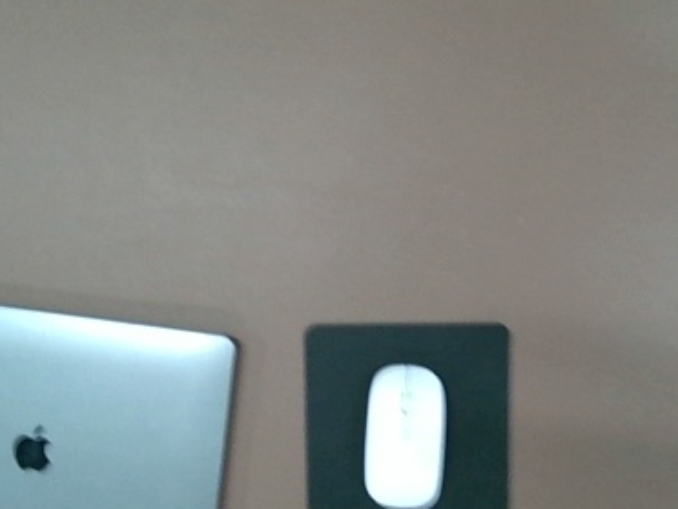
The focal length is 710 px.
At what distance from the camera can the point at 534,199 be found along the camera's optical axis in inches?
21.65

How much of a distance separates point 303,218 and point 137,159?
5.43 inches

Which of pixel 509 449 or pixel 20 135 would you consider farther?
pixel 20 135

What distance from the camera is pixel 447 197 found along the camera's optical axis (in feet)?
1.825

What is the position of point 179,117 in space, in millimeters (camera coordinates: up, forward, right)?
(106, 577, -123)

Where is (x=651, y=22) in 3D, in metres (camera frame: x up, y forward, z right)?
(0.182, 0.545, 0.246)

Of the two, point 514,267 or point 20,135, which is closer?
point 514,267

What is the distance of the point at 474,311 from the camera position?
552mm

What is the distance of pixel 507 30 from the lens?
55.5 cm

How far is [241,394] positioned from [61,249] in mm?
183

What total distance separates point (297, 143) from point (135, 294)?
17.6 centimetres

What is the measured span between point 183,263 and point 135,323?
2.41 inches

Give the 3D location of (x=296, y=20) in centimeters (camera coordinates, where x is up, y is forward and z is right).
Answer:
(18.1, 57.0, -3.2)

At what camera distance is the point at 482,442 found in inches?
21.58

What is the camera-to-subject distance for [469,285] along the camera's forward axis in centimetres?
55.3

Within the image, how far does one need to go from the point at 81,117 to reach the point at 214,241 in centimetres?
14.2

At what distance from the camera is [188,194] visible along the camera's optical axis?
57.5 cm

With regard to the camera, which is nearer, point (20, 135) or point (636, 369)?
point (636, 369)

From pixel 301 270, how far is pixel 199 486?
189 mm

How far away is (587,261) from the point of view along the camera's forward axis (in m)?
0.545

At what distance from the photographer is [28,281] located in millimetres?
585
